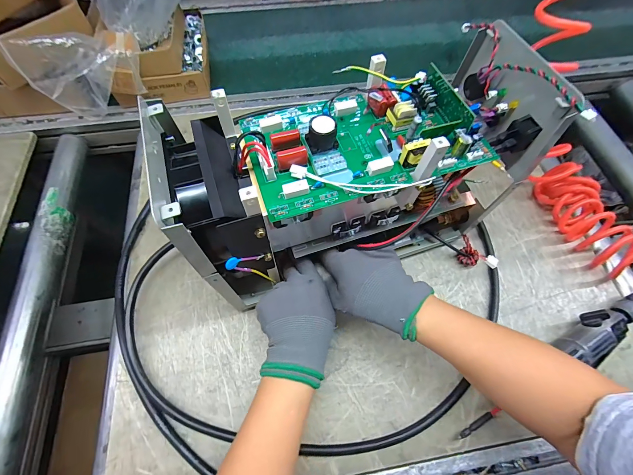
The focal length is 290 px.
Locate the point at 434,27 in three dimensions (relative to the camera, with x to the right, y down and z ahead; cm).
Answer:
(28.2, -50.2, 70.6)

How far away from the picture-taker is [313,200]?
0.848ft

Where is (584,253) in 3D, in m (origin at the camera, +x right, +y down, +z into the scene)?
(0.407, 0.024, 0.448)

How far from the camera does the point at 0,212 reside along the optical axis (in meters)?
0.470

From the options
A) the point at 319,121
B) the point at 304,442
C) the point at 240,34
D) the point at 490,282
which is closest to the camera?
the point at 319,121

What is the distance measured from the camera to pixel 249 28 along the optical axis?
0.692m

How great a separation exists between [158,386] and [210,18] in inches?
31.42

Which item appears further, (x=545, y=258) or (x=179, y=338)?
(x=545, y=258)

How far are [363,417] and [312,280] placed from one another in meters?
0.181

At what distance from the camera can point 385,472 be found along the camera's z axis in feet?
1.093

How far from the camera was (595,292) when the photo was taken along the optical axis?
0.427m

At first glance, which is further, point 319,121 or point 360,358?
point 360,358

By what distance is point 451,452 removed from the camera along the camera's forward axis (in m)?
0.341

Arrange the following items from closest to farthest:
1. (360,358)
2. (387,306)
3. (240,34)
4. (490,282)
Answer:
(387,306) → (360,358) → (490,282) → (240,34)

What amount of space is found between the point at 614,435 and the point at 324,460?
26.3 cm

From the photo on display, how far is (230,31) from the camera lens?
69.0 centimetres

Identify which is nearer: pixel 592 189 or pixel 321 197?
pixel 321 197

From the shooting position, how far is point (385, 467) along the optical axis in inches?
13.18

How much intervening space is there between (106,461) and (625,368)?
25.23 inches

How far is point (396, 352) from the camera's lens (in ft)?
1.255

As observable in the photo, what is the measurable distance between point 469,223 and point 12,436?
2.153ft

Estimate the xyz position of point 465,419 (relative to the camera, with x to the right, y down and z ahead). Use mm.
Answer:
(180, 220, 357)

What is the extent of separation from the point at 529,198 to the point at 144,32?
0.741 meters
